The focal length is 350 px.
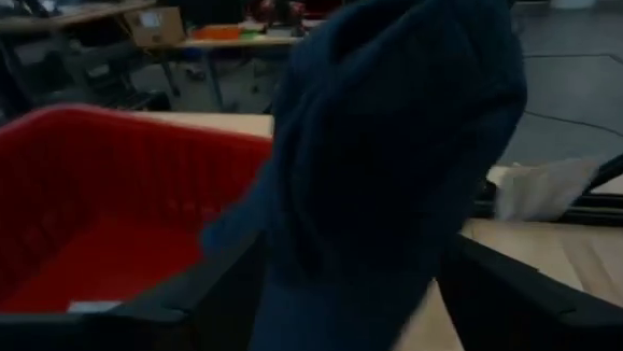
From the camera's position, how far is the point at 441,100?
0.097 meters

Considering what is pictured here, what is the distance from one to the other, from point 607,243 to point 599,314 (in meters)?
0.642

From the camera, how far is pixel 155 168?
55.6 cm

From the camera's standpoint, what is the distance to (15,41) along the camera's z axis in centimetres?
343.2

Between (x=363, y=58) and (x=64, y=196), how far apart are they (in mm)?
611

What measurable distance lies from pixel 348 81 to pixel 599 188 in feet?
2.460

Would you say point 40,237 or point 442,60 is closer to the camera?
point 442,60

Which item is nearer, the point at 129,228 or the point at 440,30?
the point at 440,30

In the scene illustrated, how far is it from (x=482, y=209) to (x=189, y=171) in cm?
50.4

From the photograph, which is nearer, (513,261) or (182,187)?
(513,261)

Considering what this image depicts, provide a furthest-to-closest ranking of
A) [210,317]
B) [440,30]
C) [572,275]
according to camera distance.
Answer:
[572,275] > [440,30] > [210,317]

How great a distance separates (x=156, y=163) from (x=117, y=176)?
0.285ft

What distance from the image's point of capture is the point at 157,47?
2950mm

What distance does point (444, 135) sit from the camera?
0.100m

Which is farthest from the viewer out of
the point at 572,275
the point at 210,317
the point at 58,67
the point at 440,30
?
the point at 58,67

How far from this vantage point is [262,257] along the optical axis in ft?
0.340

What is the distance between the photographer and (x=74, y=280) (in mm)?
512

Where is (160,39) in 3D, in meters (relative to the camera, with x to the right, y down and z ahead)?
(-1.222, -1.105, 2.905)

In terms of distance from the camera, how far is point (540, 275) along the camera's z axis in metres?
0.071

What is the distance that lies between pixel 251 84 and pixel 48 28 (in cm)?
200.3

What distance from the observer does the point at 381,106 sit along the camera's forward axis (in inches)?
3.84

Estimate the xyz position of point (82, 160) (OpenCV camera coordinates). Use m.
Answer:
(-0.365, -0.023, 0.569)

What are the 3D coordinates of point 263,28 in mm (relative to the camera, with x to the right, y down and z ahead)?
(-383, -1171, 2827)
